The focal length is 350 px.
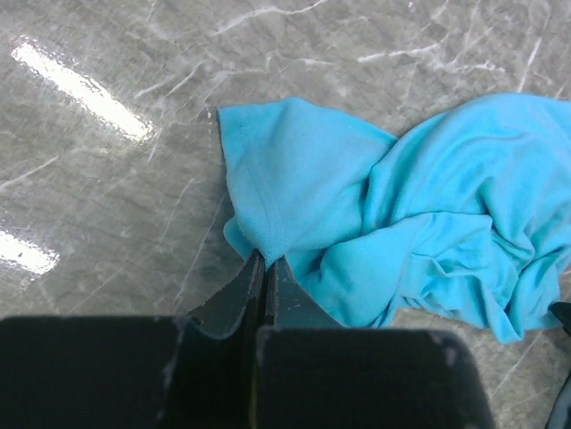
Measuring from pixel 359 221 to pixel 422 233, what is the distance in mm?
54

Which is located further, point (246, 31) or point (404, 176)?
point (404, 176)

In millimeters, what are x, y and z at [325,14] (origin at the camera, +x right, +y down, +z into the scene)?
(27, -131, 225)

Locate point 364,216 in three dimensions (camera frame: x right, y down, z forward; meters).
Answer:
(0.054, 0.000, 0.237)

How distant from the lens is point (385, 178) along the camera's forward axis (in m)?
0.243

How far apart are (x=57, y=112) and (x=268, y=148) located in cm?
10.8

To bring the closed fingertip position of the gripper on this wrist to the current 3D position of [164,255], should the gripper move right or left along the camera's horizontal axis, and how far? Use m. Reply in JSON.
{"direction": "left", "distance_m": 0.061}

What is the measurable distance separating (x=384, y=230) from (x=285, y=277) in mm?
130

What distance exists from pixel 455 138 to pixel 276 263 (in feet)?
0.674

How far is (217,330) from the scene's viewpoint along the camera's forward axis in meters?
0.070

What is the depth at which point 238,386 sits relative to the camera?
5.8cm

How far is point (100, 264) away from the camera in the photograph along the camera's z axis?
182 mm

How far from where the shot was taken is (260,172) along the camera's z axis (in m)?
0.205

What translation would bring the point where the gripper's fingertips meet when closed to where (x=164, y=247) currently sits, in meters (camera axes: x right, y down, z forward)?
(-0.061, -0.001, 0.046)

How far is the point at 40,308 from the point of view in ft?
0.562

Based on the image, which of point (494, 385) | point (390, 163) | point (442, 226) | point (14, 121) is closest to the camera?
point (14, 121)

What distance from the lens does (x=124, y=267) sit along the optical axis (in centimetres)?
18.7

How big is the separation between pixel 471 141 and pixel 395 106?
0.067 meters

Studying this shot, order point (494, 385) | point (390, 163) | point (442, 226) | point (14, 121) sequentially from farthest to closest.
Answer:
1. point (494, 385)
2. point (442, 226)
3. point (390, 163)
4. point (14, 121)

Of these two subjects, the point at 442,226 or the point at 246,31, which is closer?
the point at 246,31

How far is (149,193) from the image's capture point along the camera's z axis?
7.42 inches

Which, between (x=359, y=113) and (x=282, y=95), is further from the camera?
(x=359, y=113)

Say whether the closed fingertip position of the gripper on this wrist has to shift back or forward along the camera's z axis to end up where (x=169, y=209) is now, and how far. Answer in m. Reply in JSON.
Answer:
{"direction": "forward", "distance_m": 0.045}

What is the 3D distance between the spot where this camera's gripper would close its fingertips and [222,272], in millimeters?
73

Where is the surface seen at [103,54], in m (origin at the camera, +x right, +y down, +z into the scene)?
(-0.090, -0.081, 0.171)

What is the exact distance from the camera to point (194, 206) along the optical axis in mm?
201

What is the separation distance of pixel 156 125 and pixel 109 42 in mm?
45
